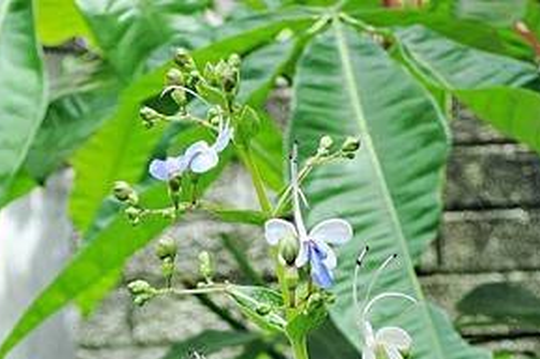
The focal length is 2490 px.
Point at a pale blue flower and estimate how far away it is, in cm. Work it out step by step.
Pixel: (311, 238)
Endpoints: (292, 156), (333, 285)
Size in pixels = √((333 − 292)² + (285 − 156)²) = 135 px
Real size ≈ 3.6 cm
Distance = focal length × real size / size in pixels = 2490 × 3.6 / 135 = 66.4 cm
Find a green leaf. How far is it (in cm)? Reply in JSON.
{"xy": [387, 201], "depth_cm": 93.5}
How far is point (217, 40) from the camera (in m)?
0.987
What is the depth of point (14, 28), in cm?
95.8
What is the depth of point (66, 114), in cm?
104.0
